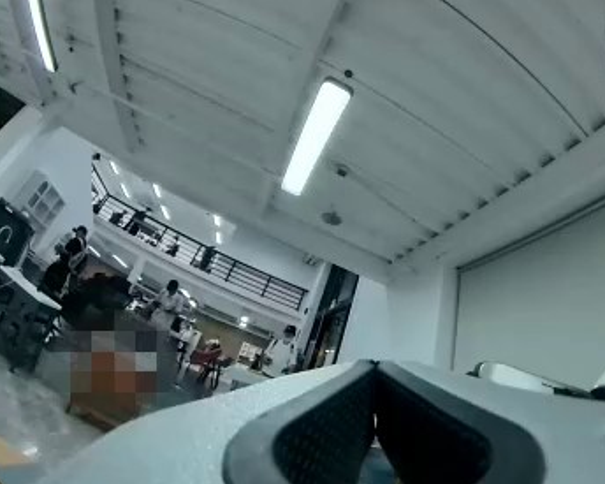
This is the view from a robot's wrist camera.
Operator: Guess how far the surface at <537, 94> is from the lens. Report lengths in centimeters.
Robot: 105.6 centimeters
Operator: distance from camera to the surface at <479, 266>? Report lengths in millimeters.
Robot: 2203 millimeters
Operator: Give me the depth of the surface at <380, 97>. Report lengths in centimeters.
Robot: 159.4 centimeters
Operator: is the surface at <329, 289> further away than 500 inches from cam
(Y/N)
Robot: N
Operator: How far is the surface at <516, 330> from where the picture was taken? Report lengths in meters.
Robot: 1.557 meters
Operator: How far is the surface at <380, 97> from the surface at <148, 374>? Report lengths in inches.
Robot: 120.4 inches
